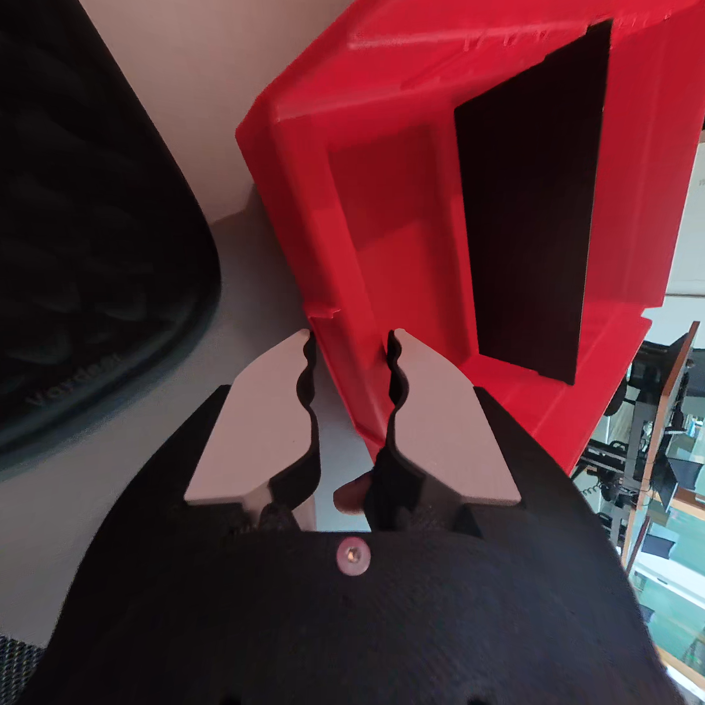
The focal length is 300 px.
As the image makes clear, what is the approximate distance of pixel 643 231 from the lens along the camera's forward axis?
242 millimetres

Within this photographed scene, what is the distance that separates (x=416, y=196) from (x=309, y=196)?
11.0 centimetres

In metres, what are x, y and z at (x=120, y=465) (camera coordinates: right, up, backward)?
(-0.093, -0.045, -0.118)

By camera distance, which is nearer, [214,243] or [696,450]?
[214,243]

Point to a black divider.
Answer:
(534, 191)

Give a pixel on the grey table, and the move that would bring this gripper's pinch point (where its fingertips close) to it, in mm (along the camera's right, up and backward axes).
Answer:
[191,57], offset (-58, 98, 38)

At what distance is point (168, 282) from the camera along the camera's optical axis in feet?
0.332

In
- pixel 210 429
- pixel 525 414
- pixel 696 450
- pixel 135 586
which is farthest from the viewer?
pixel 696 450

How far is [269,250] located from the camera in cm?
13.9

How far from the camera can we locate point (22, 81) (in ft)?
0.240

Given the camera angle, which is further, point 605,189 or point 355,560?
point 605,189

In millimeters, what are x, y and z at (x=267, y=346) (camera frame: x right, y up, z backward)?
(-42, 3, -148)

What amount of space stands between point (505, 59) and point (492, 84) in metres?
0.031

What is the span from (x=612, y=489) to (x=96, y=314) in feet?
11.712

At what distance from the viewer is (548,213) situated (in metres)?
0.165

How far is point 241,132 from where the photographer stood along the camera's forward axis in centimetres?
9.2

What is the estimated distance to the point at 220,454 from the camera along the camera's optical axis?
7.2 cm

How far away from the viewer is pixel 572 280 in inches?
6.78
